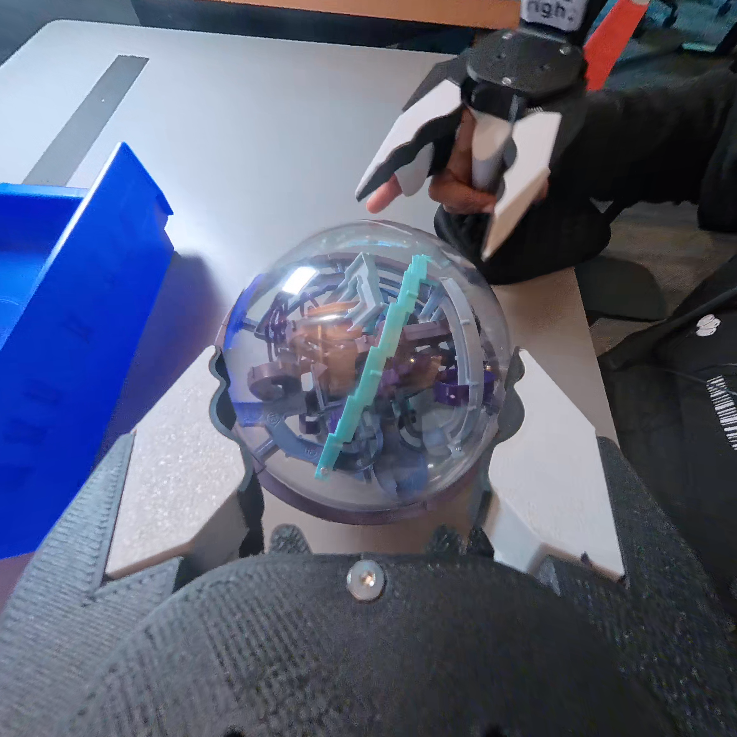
Operator: I want the one farther from the camera, the spot at [671, 7] or the spot at [693, 233].
Robot: the spot at [671, 7]
Operator: Figure out whether the spot at [273, 648] or the spot at [278, 179] is nearer the camera.
Robot: the spot at [273, 648]
Operator: Tell me the distance between the spot at [671, 7] and the spot at [693, 233]. (in inches)
Robot: ~95.0 inches
Operator: what depth is the spot at [236, 55] at
(in inches)
Robot: ~18.7 inches
Operator: What distance is there between the spot at [714, 437] and the spot at [273, 648]? (in inches)
Robot: ~11.5 inches
Operator: Tell me the distance from the viewpoint to the spot at [612, 147]. (in inches)
Robot: ~11.8 inches
Operator: How far away from the viewer does the spot at [714, 437] sit? (in inches)
Robot: ~8.1 inches
Operator: How much is the distance from the spot at [278, 179] to the spot at [236, 55]? (in inches)
Robot: ~11.6 inches
